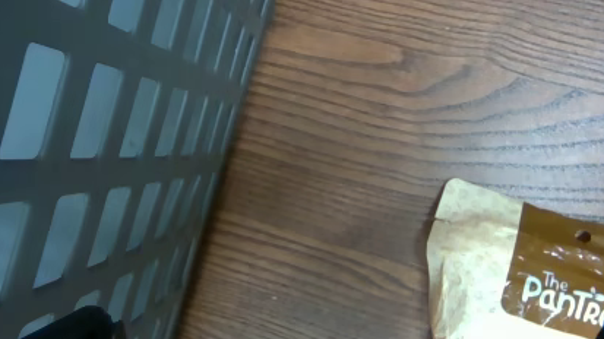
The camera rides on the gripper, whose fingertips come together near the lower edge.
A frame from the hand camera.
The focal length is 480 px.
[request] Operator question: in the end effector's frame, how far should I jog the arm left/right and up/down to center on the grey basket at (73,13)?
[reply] The in-plane displacement from the gripper axis to the grey basket at (73,13) amounts to 6.4 cm left and 5.6 cm up.
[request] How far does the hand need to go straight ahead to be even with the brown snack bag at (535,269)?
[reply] To be level with the brown snack bag, the gripper must still advance 12.4 cm.
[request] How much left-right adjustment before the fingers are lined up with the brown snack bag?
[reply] The lateral move that lines the hand up with the brown snack bag is 9.8 cm right.
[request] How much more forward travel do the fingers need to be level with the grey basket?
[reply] The approach-axis offset between the TCP and the grey basket is 4.8 cm.
